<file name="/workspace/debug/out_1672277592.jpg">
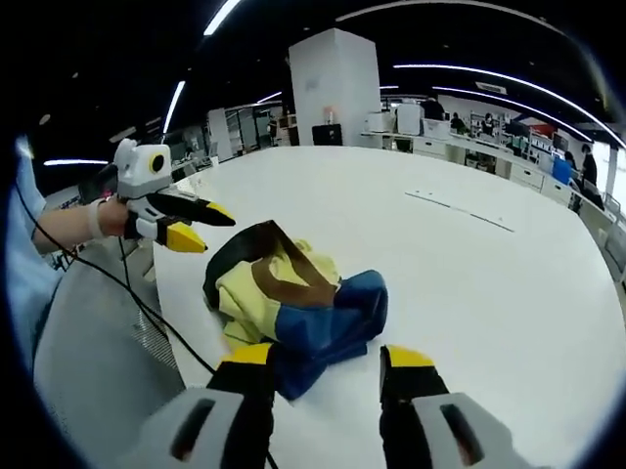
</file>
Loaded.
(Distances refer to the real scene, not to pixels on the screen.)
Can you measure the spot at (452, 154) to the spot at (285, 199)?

The distance is about 8.1 feet.

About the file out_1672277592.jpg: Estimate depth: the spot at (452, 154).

About 6.5 feet.

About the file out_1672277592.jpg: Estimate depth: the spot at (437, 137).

The depth is 5.8 feet.

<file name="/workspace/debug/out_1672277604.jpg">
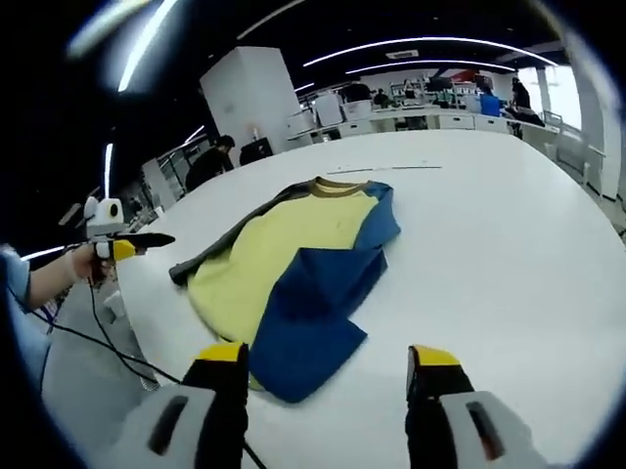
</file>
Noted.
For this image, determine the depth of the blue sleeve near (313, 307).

I'd say 0.5 feet.

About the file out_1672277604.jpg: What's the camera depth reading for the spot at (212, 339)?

About 0.6 feet from the camera.

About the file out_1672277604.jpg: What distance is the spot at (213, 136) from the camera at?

8.8 feet from the camera.

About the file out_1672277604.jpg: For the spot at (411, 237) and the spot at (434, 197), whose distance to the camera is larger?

The spot at (434, 197), it's more distant.

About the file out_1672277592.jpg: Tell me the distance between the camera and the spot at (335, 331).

It's roughly 0.5 feet from the lens.

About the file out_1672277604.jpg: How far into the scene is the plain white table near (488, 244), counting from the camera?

Approximately 0.6 feet.

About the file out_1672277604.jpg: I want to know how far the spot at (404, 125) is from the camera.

The camera is 12.1 feet from the spot at (404, 125).

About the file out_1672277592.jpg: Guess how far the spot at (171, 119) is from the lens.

11.6 feet from the camera.

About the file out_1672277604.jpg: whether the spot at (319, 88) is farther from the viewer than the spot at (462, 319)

Yes

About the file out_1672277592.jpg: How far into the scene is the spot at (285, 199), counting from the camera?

Around 1.7 feet.

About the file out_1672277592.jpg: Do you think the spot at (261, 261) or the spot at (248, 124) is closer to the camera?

The spot at (261, 261) is nearer the lens.

